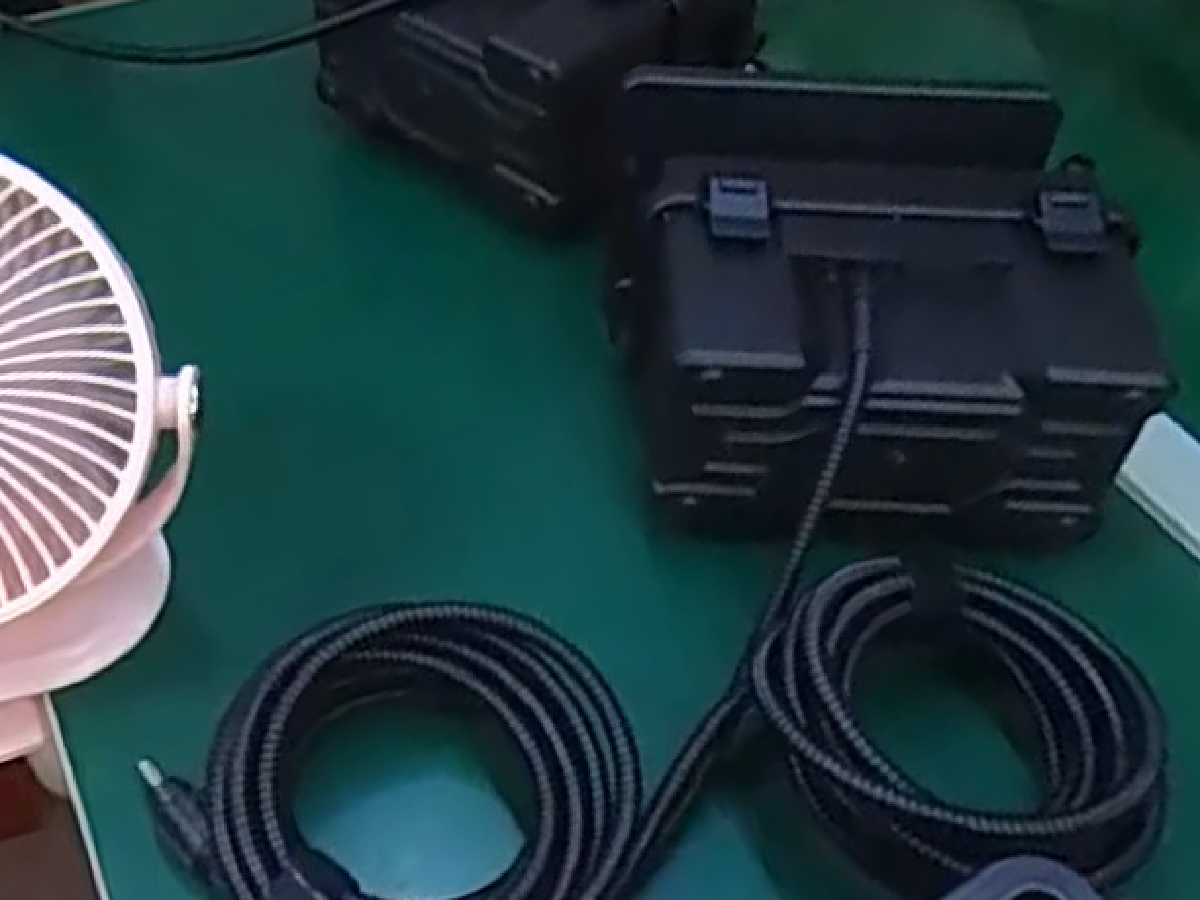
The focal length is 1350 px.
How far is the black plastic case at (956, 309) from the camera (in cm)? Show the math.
Edges: (612, 305), (1152, 309)
Real span ≈ 20.0 cm
Span in the image = √((1152 − 612)² + (309 − 305)²) = 540 px
Depth = focal length × real span / span in the image = 1350 × 20.0 / 540 = 50.0 cm
